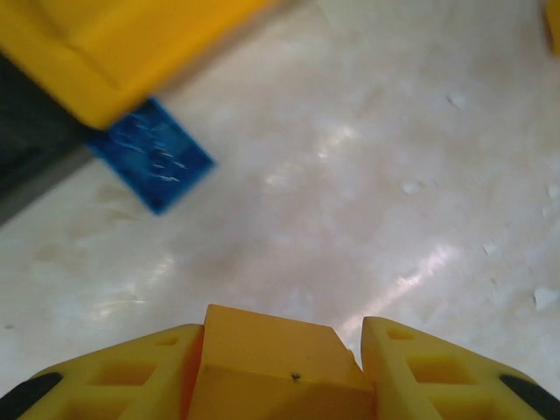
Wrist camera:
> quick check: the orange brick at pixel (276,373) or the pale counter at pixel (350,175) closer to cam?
The orange brick is nearer.
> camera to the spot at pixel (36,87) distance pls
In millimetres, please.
Close to 103 millimetres.
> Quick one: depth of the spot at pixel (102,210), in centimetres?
It's about 15 centimetres away.
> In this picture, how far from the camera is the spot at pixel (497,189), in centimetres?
Somewhere near 18 centimetres.
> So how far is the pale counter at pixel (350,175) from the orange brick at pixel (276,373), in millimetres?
Close to 120 millimetres.
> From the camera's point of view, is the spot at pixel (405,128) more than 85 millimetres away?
Yes.
